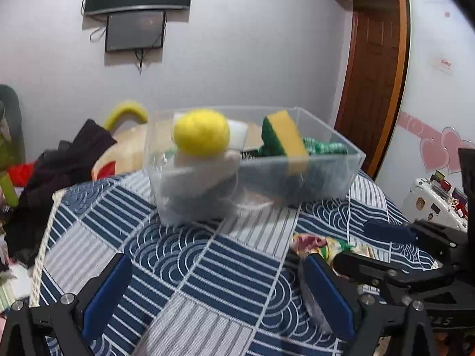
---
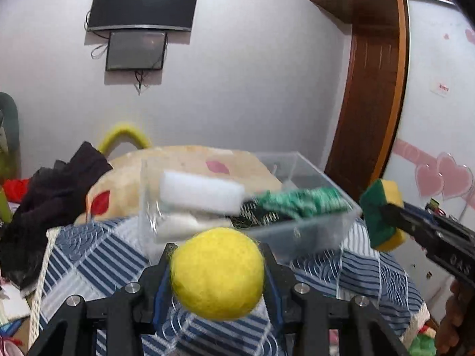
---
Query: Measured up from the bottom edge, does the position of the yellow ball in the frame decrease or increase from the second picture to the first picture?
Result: Increase.
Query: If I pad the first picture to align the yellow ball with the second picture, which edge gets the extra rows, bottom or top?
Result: Top.
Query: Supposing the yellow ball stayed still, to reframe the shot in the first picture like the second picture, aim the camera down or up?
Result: Up.
